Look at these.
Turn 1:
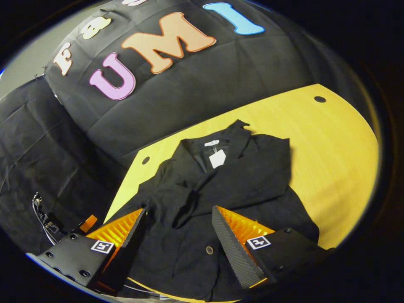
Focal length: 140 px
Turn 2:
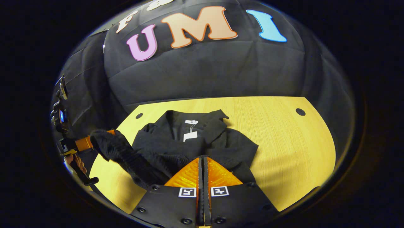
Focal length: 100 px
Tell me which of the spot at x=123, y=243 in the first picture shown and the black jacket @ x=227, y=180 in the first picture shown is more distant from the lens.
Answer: The black jacket @ x=227, y=180 in the first picture shown sits farther back.
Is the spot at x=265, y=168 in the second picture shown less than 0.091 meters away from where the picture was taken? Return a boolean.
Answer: false
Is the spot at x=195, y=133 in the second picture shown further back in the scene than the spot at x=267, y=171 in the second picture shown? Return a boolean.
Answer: true
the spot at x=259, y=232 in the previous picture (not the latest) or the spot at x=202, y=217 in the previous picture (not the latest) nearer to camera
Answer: The closer one is the spot at x=259, y=232 in the previous picture (not the latest).
